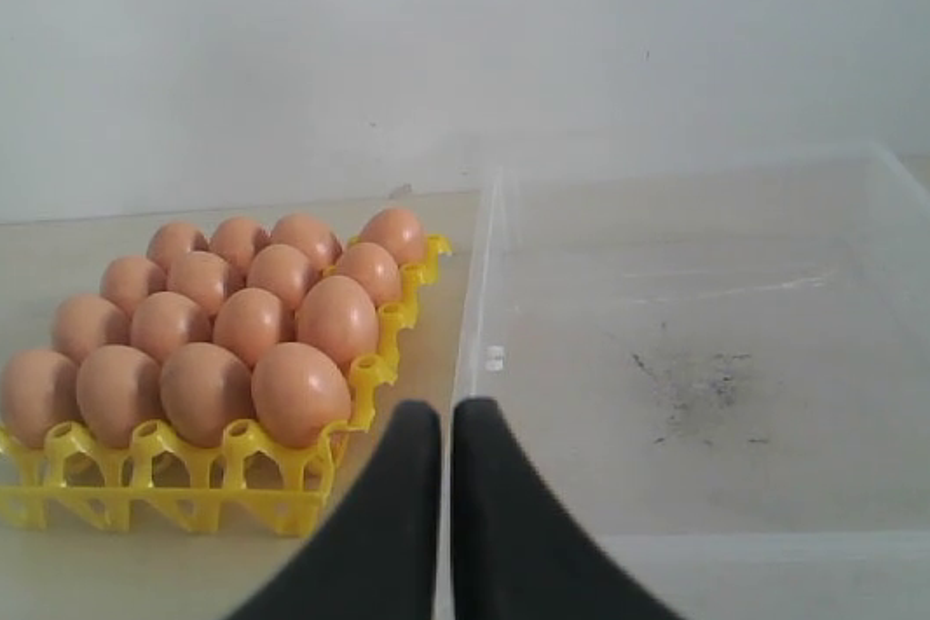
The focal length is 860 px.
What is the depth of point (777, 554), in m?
0.28
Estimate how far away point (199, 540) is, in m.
0.41
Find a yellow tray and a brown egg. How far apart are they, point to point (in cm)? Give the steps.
Yellow tray: pixel (278, 482), depth: about 42.1 cm
Brown egg: pixel (302, 395), depth: about 39.9 cm
Gap in the image plane: about 4.9 cm
Depth gap = 42.1 - 39.9 = 2.2 cm
Distance = sqrt(gap in the image plane^2 + depth gap^2) = sqrt(4.9^2 + 2.2^2) = 5.4 cm
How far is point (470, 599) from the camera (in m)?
0.09
